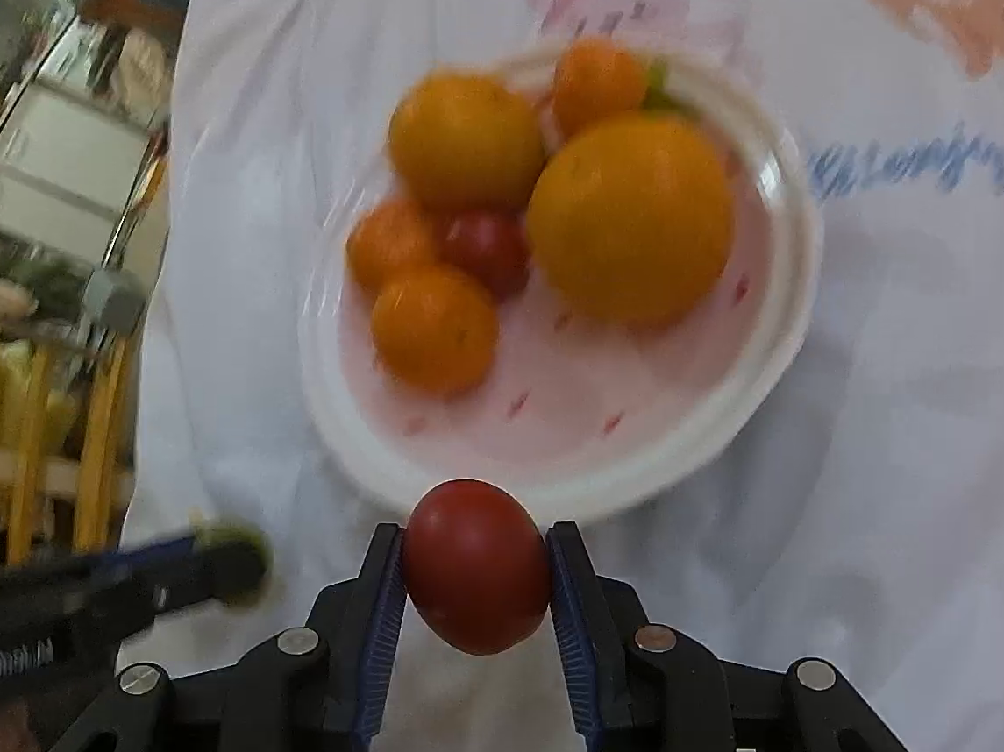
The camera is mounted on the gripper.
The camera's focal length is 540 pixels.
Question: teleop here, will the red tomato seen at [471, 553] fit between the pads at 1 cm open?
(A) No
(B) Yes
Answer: (A)

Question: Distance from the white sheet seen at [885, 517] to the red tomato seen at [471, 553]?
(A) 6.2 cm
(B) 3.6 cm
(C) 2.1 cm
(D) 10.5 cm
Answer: (D)

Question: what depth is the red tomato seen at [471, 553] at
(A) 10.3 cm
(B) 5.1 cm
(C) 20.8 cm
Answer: (A)

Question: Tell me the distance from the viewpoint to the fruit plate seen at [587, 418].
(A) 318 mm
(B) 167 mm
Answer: (B)

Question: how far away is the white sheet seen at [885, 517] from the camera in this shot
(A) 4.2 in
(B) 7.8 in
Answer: (A)

